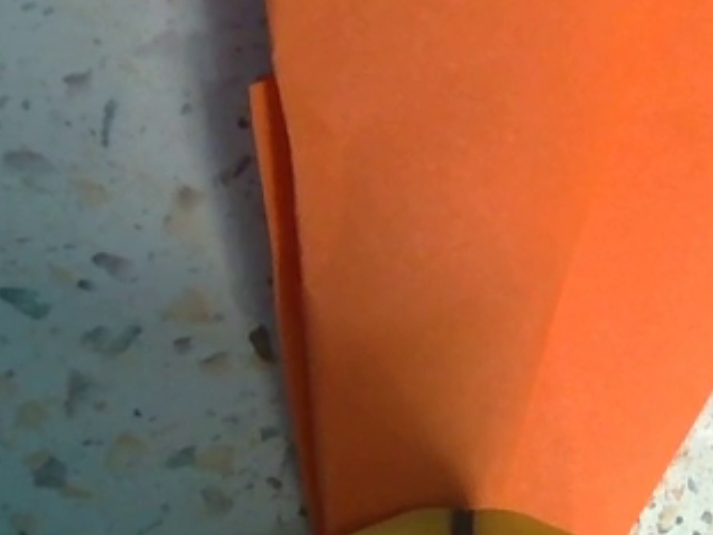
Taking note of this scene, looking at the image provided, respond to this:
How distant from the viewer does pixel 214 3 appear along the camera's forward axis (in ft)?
0.24

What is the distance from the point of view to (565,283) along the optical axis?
0.09 metres

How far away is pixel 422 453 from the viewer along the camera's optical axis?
0.285 feet

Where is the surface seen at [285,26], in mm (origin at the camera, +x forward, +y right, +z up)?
(75, -6, 20)

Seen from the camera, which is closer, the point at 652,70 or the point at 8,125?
the point at 8,125

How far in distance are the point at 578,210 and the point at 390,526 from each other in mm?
36

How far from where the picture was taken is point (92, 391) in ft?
0.25

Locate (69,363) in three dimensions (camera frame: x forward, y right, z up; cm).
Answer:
(7.6, -2.3, -0.8)

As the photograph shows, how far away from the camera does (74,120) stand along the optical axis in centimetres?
7.2

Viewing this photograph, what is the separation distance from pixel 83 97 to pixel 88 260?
13 millimetres

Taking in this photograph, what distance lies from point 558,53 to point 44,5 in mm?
45

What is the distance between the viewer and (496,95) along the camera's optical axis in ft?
0.27

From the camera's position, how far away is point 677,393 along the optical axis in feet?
0.34

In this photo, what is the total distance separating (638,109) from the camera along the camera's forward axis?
3.60 inches

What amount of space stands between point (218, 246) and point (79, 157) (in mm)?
14

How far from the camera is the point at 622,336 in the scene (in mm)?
97

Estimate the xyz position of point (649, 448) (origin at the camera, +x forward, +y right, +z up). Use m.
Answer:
(0.103, 0.035, -0.021)
